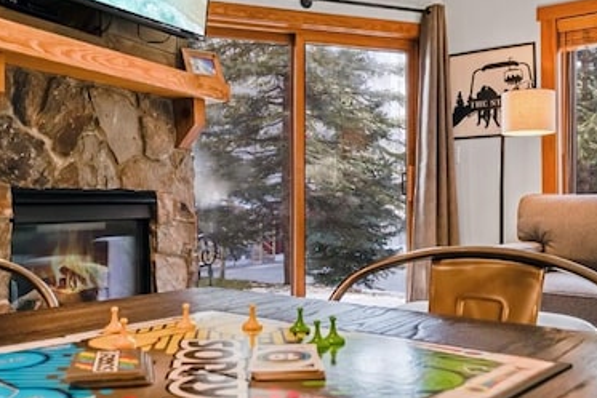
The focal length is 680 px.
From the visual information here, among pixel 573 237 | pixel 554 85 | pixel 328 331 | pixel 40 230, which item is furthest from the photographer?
pixel 554 85

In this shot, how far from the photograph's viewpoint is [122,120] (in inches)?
117

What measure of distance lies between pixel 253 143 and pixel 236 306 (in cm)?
301

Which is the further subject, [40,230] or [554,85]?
[554,85]

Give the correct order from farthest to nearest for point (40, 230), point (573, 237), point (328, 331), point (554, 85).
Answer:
point (554, 85) > point (573, 237) > point (40, 230) > point (328, 331)

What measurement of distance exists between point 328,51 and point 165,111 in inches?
66.5

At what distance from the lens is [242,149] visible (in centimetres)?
426

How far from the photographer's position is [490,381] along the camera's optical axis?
786 mm

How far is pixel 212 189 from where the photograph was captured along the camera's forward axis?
13.6 ft

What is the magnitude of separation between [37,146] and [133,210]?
62 cm

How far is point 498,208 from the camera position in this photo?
184 inches

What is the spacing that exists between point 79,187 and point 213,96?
0.84 m

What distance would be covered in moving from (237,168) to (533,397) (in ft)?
11.7

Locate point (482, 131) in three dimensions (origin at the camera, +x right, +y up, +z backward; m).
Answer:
(1.26, 0.46, -4.70)

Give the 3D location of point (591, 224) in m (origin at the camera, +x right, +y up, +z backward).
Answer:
(1.60, -0.14, -3.76)

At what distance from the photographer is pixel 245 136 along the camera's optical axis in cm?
426

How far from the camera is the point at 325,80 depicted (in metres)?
4.55

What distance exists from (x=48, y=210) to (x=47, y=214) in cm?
2

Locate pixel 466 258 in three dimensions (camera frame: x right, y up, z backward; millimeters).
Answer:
(355, -125, -1448)

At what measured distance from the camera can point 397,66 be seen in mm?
4856

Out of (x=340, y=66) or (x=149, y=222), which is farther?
(x=340, y=66)

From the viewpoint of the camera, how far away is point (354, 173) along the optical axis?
4633 mm

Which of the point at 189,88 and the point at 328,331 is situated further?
the point at 189,88
